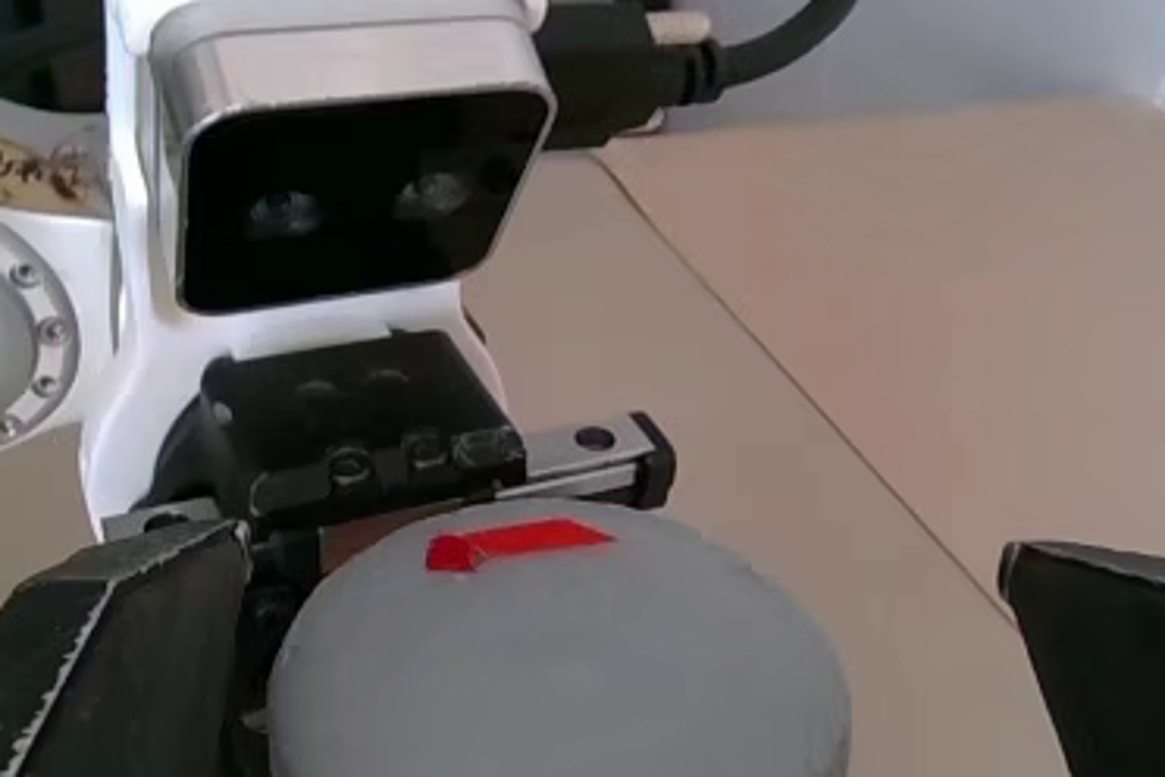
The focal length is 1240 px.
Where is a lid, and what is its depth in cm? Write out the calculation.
Location: (562, 759)
Edges: (274, 744), (847, 744)
Apparent span = 847 - 274 = 573 px
Physical span ≈ 4.3 cm
Distance from the camera = focal length * physical span / apparent span = 1240 * 4.3 / 573 = 9.3 cm
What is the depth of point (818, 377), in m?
0.523
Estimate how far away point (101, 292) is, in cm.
21.8
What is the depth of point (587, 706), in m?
0.096
